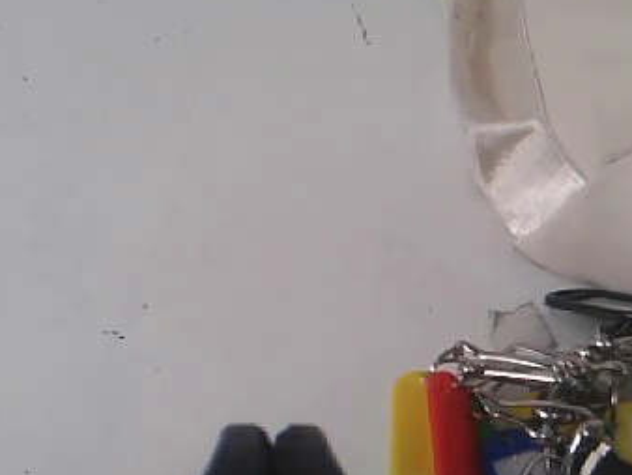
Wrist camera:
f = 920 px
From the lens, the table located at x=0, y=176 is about 0.404 metres away.
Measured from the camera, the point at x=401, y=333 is 0.325 metres away.
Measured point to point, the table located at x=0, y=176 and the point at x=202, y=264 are 0.114 metres apart.
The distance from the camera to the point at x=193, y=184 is 0.395 metres.
